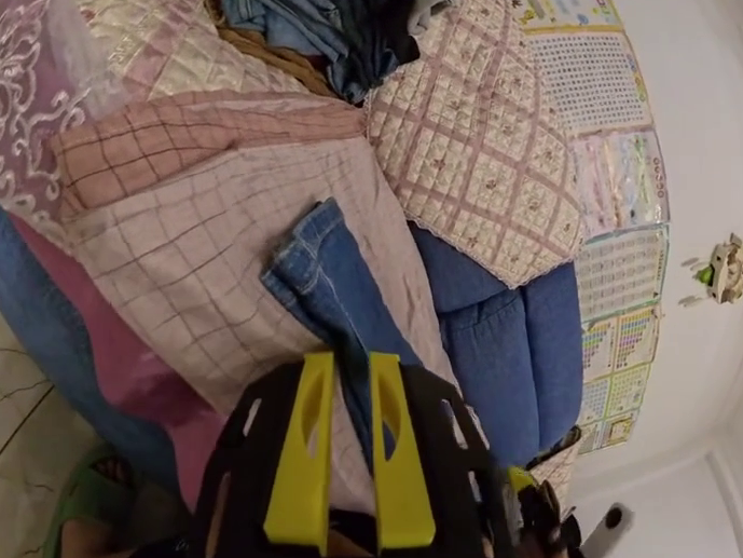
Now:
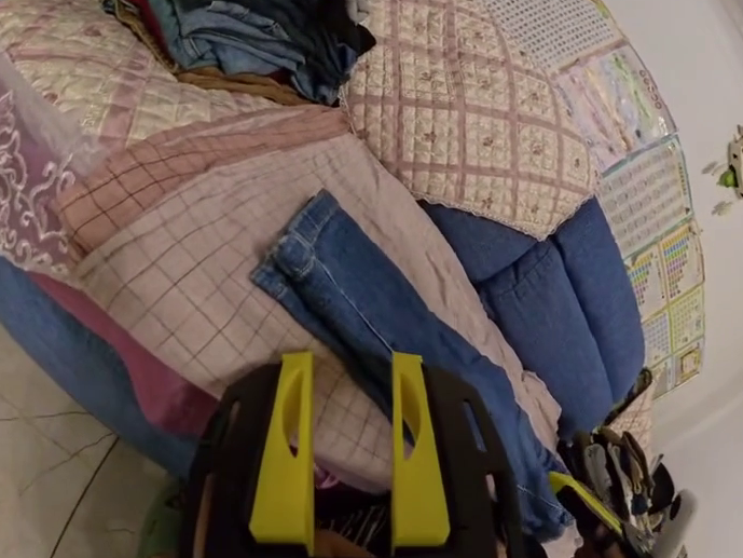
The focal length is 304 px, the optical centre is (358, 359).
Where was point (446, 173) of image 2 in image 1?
[443, 202]
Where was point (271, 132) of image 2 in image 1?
[295, 120]
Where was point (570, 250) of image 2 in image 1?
[535, 305]
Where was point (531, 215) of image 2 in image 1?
[509, 263]
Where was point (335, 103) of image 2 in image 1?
[360, 103]
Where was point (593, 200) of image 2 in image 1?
[570, 264]
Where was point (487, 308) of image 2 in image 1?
[444, 339]
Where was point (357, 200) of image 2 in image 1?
[356, 210]
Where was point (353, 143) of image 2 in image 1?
[364, 147]
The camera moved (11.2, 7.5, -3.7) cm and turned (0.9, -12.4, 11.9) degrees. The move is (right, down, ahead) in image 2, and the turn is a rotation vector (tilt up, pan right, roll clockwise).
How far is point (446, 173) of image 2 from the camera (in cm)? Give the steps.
Same point in image 1: (443, 202)
Lens distortion: too large to triangulate
Estimated depth ≈ 139.5 cm
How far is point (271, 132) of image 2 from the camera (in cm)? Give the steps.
Same point in image 1: (295, 120)
Lens distortion: too large to triangulate
Estimated depth ≈ 74.0 cm
